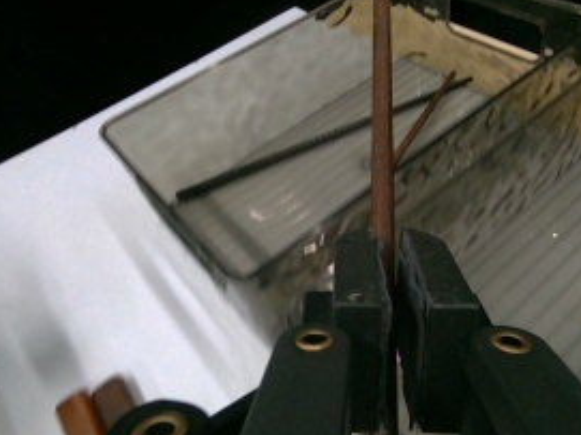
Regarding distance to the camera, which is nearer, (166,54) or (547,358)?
(547,358)

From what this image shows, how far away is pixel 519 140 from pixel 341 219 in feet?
0.32

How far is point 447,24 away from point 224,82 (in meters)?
0.18

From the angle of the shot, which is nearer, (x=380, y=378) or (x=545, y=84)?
(x=380, y=378)

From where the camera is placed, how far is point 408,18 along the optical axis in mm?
375

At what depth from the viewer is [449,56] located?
36.7cm

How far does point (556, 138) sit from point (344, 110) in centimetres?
16.5

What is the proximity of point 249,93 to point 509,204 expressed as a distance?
7.31 inches

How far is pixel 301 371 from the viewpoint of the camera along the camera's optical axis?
0.202 feet

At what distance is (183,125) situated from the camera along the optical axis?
311mm

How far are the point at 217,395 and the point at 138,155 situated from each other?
0.15 meters

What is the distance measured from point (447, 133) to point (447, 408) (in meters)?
0.17

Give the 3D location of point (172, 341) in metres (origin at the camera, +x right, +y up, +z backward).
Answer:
(-0.064, -0.069, -0.264)

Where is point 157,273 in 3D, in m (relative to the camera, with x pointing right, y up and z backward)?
(-0.082, -0.035, -0.299)

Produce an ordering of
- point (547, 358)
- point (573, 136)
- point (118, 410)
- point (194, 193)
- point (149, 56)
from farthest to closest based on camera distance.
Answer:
point (149, 56) > point (194, 193) > point (573, 136) > point (118, 410) > point (547, 358)

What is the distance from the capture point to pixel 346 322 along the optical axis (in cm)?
7.4

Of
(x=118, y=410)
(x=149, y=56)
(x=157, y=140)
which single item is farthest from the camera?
(x=149, y=56)

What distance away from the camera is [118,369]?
260mm

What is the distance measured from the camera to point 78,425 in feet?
0.76

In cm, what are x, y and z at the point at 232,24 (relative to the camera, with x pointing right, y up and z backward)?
(-7.3, 24.8, -61.8)

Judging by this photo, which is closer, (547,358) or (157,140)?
(547,358)

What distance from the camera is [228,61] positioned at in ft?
1.00

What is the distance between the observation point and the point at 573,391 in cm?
5.4
